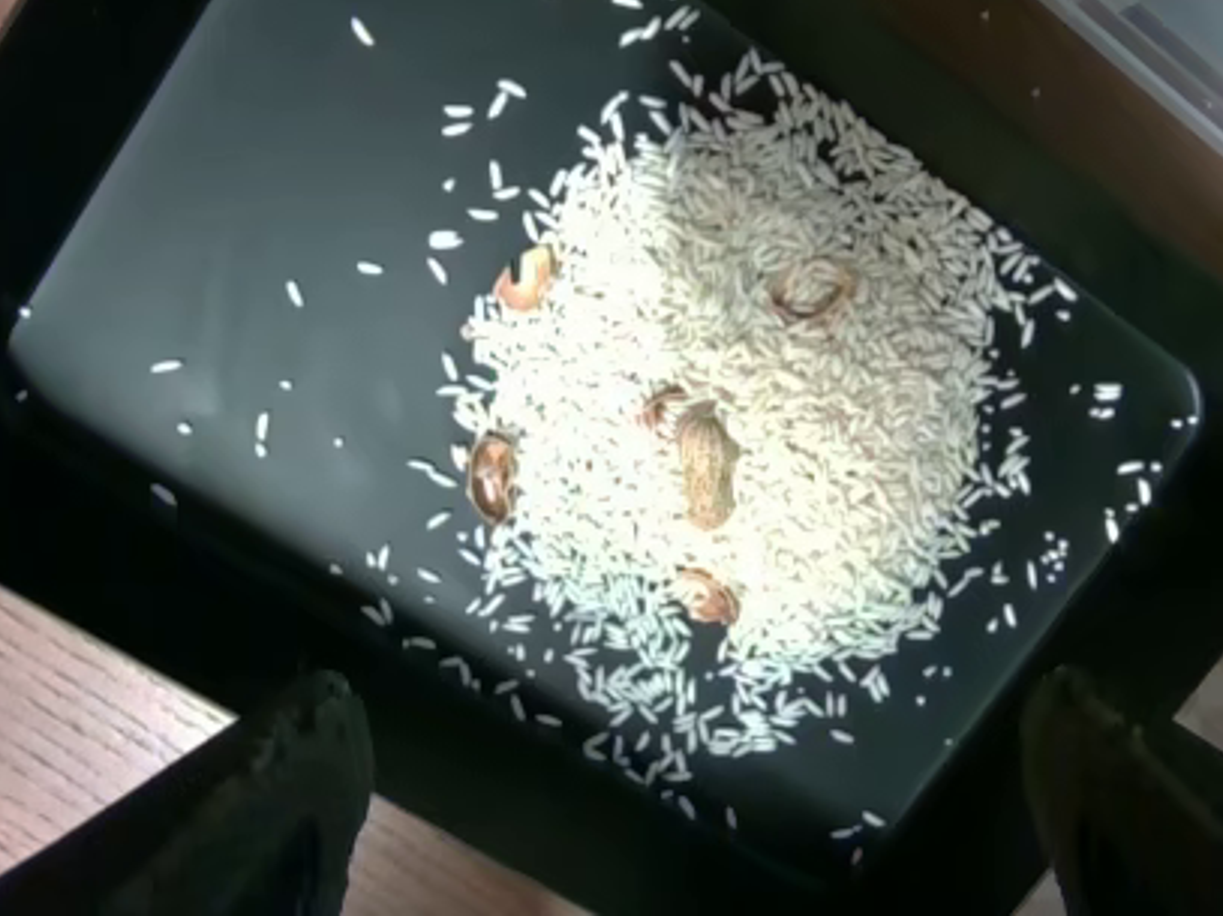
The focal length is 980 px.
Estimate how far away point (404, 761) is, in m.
0.21
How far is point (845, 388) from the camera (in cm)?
22.9
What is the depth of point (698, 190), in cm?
22.1
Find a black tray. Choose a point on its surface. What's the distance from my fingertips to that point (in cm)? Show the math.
Where the fingertips would meet: at (680, 722), depth ≈ 9.5 cm
Black tray: at (271, 181), depth ≈ 21.5 cm
Forward = object depth - fingertip depth = 21.5 - 9.5 = 12.0 cm
Right of the fingertips ≈ -9.1 cm
Down from the fingertips ≈ -7.7 cm
Total distance = √(forward² + right² + down²) = √(12.0² + (-9.1)² + (-7.7)²) = 16.9 cm
